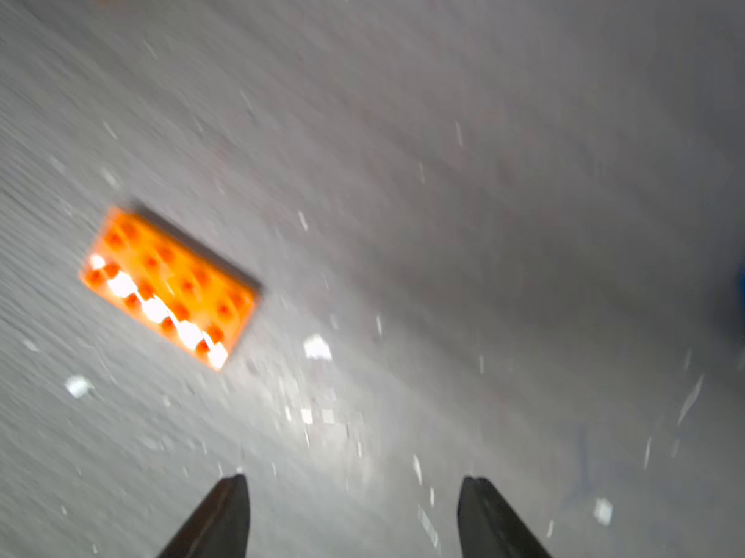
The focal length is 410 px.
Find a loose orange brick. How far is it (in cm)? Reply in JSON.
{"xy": [170, 286], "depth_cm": 16.0}
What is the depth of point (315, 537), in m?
0.178
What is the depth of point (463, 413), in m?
0.168
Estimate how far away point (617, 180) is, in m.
0.156
